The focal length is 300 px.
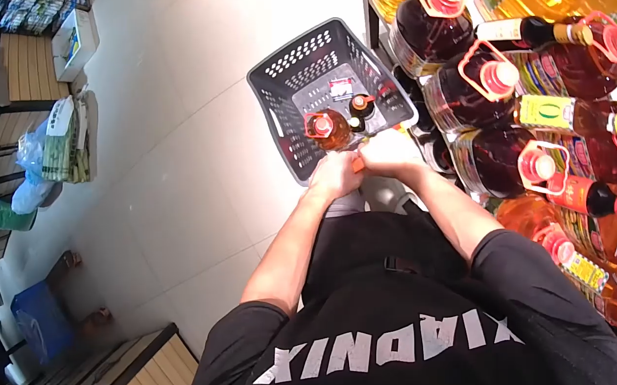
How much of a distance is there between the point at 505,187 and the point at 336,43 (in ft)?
2.689

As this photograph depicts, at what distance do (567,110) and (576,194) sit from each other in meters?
0.157

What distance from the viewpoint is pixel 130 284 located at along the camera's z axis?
180.0cm

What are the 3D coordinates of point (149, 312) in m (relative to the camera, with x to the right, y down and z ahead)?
(-1.139, 0.789, 1.770)

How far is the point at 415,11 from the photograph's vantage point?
482 mm

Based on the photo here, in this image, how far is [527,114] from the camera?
41.4cm

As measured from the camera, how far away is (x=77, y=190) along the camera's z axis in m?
1.807

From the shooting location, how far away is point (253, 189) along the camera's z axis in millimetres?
1480

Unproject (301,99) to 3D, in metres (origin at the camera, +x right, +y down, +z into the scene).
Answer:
(-0.036, -0.429, 1.342)

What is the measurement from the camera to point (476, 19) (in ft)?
1.722

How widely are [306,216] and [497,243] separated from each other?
299 millimetres

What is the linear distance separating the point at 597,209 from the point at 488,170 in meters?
0.235

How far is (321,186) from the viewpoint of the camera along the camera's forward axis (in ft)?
1.826

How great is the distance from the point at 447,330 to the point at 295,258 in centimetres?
25.5

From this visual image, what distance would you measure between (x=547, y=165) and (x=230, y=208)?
1.423 m

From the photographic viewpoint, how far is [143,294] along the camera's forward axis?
1.799m

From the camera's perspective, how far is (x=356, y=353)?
9.05 inches

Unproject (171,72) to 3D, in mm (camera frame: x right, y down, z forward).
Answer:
(-777, -699, 1478)
